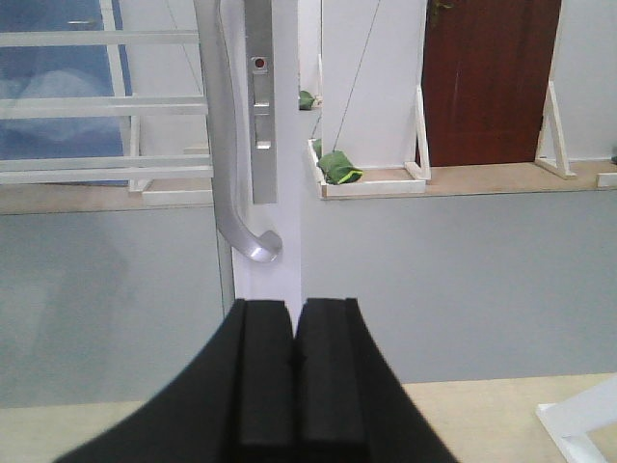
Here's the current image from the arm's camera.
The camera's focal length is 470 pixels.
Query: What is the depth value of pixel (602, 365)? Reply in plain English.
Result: The distance from the camera to pixel (602, 365) comes out to 146 centimetres.
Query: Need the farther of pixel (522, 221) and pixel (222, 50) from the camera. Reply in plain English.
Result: Out of pixel (522, 221) and pixel (222, 50), the one further from the camera is pixel (522, 221).
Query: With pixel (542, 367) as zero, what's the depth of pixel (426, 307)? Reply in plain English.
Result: Pixel (426, 307) is more remote from the camera than pixel (542, 367) by 31 centimetres.
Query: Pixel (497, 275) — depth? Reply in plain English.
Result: From where the picture was taken, pixel (497, 275) is about 197 centimetres away.
